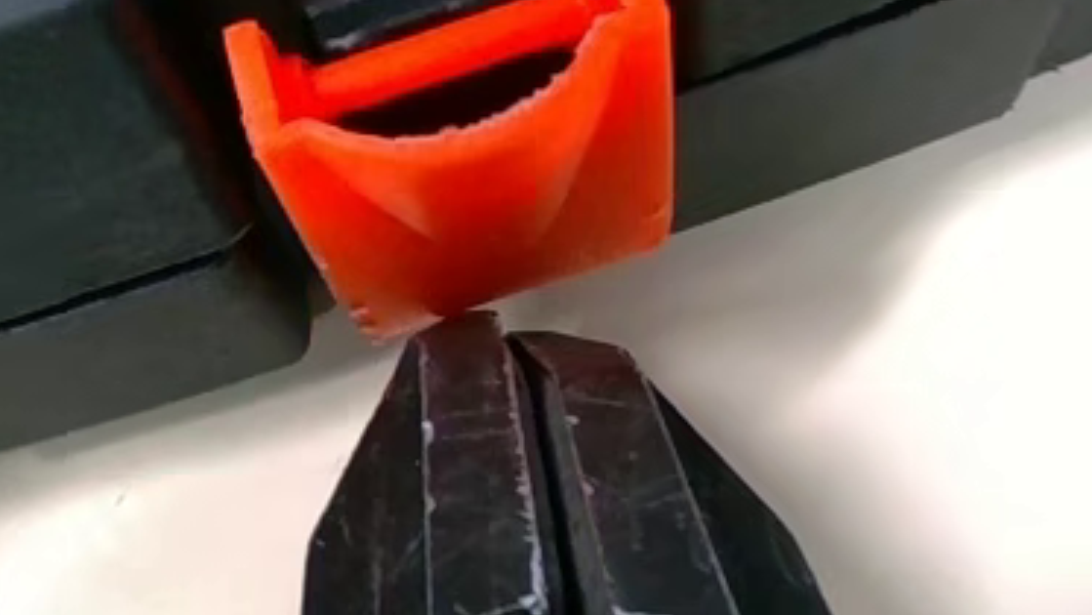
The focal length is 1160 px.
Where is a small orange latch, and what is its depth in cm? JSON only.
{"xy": [437, 224], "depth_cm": 8.2}
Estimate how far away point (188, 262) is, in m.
0.08
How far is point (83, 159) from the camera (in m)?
0.07
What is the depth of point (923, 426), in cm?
10.0
